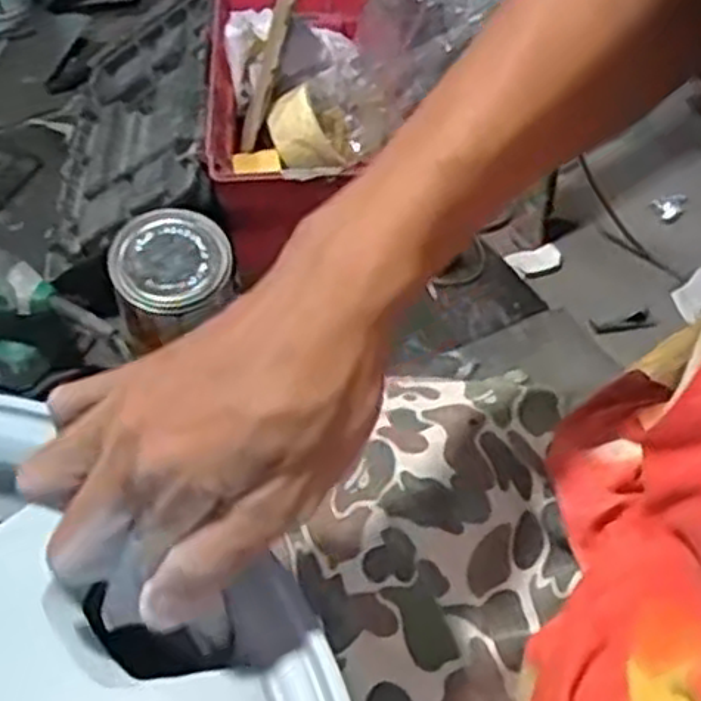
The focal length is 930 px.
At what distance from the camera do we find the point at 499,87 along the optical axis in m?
0.344

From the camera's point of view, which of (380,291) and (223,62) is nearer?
(380,291)

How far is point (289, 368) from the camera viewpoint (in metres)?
0.316

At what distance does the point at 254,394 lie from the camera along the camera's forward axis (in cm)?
31.2

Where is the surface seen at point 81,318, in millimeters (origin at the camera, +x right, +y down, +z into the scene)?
(-235, -29, 816)

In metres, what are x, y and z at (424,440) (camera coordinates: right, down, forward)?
(0.037, 0.045, 0.468)

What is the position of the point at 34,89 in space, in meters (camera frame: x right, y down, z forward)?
(-0.434, -0.360, 1.273)

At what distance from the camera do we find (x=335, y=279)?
0.325 meters

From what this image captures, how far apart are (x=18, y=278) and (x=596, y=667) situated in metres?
0.639

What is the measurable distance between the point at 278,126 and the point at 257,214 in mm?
138

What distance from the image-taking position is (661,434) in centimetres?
37.8

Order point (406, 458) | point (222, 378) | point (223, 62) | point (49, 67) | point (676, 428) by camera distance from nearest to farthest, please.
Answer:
point (222, 378) → point (676, 428) → point (406, 458) → point (223, 62) → point (49, 67)

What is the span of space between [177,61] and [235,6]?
0.399 feet

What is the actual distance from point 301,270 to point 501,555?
0.605 feet

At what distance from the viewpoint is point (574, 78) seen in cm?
33.7

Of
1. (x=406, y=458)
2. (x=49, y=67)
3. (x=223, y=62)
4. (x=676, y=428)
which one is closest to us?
(x=676, y=428)

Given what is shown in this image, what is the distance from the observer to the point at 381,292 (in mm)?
321

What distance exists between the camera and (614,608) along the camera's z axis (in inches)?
14.43

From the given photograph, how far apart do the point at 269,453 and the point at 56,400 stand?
0.322 ft

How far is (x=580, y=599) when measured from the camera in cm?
38.2

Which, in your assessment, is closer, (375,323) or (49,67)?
(375,323)

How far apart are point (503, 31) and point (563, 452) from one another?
7.71 inches

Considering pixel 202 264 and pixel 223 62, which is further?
pixel 223 62
